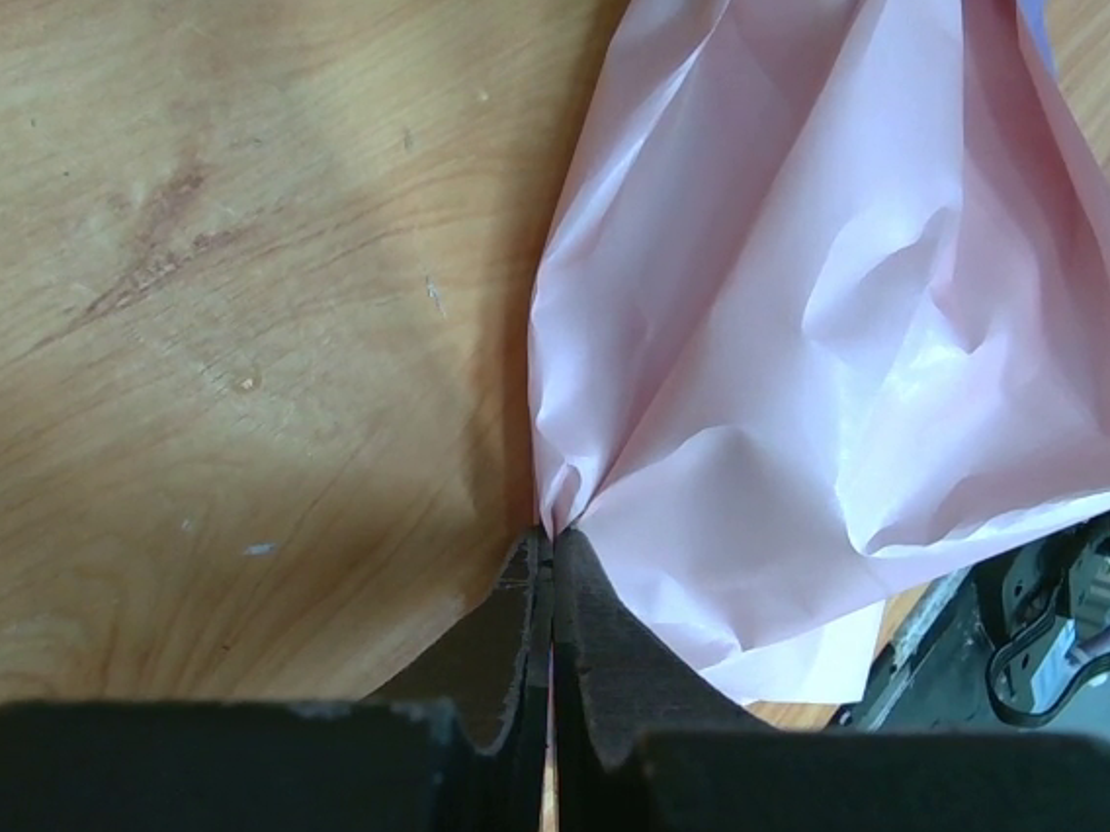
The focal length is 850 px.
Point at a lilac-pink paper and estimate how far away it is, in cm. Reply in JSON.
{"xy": [870, 321], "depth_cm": 13.8}
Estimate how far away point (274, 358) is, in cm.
11.6
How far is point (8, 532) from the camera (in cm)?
9.9
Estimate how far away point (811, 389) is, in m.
0.134
